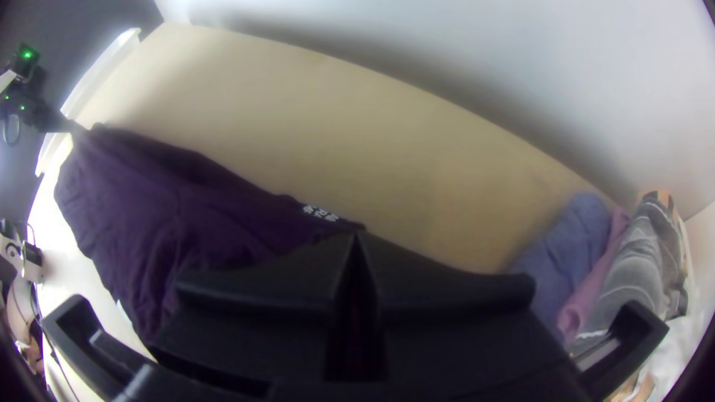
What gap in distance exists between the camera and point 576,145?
351 millimetres

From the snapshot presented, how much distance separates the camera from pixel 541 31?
260mm

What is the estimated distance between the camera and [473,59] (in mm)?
378

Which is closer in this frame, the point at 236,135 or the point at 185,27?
the point at 236,135

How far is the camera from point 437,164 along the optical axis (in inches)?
8.80

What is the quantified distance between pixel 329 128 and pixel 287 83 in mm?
89

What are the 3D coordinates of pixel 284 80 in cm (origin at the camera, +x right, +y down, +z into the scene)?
(-8.8, -10.8, 28.4)

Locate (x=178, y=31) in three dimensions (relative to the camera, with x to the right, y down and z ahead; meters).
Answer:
(-0.406, -0.314, 0.406)

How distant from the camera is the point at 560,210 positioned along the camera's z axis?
7.64 inches

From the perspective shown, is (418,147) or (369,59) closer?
(418,147)

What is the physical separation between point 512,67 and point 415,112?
0.789 ft

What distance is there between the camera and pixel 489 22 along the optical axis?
0.30 metres

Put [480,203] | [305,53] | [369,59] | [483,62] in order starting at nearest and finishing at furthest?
1. [480,203]
2. [305,53]
3. [483,62]
4. [369,59]

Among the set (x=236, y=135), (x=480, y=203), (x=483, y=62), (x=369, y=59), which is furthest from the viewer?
(x=369, y=59)

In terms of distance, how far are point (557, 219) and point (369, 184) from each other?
0.607 feet

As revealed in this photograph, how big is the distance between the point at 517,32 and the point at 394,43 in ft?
0.78

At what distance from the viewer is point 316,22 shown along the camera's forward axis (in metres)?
0.51

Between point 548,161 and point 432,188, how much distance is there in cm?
14.3

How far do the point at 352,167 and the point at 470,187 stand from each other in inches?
4.20

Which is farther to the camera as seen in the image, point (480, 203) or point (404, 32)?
point (404, 32)

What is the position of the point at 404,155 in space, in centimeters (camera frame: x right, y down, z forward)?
(4.2, -1.4, 23.0)

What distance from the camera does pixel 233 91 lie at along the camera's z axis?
0.28m

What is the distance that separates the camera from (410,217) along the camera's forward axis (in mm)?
203
